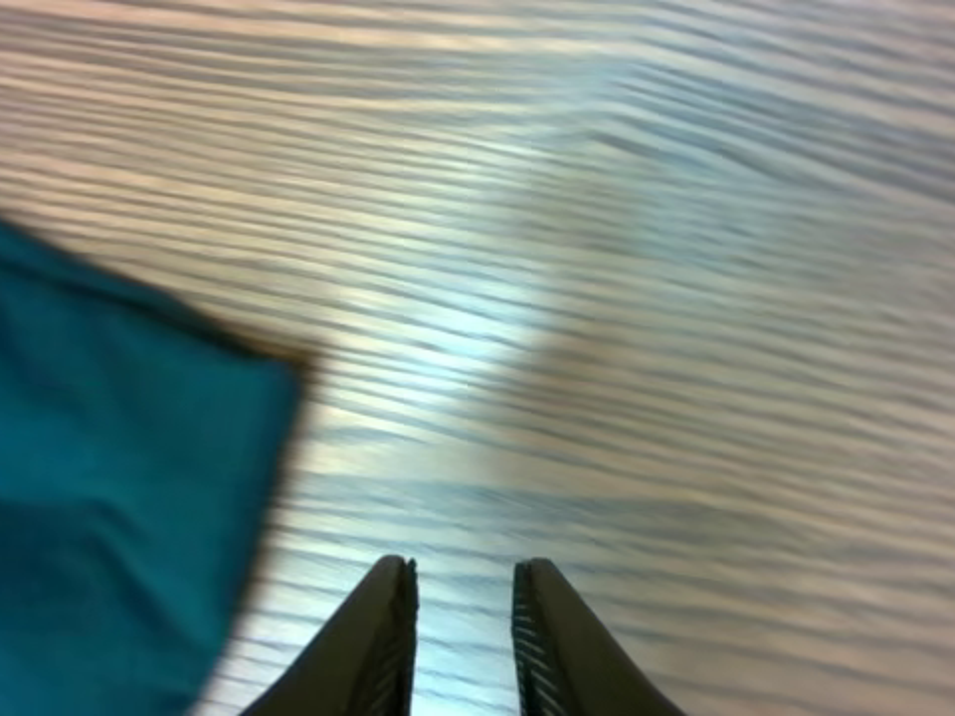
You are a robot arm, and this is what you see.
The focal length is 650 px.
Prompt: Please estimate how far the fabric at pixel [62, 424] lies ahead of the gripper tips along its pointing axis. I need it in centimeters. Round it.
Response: about 9 cm

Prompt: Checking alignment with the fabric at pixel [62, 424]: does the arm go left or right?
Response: left

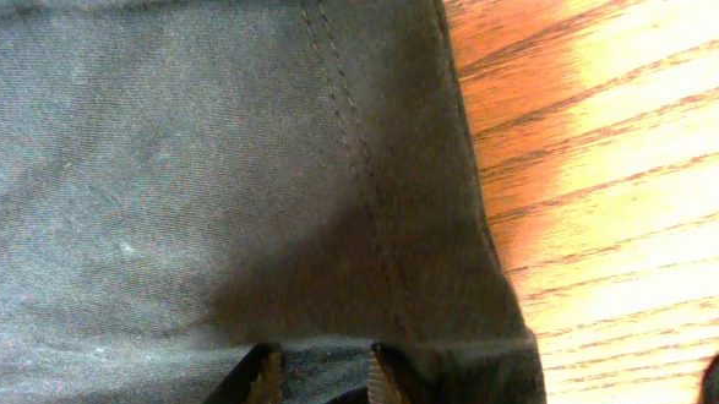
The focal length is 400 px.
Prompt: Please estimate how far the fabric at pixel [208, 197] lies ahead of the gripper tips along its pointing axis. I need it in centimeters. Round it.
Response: about 1 cm

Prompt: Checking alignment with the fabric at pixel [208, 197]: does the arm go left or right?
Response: left

